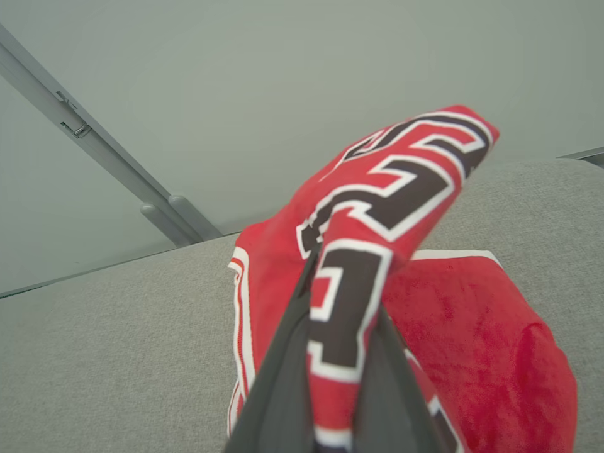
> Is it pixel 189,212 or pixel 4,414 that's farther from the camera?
Pixel 189,212 lies farther out.
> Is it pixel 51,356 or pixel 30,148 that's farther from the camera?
Pixel 30,148 lies farther out.
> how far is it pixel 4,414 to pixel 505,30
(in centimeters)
roughly 72.7 cm
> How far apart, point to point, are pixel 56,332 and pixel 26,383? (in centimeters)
They're about 5.6 cm apart.
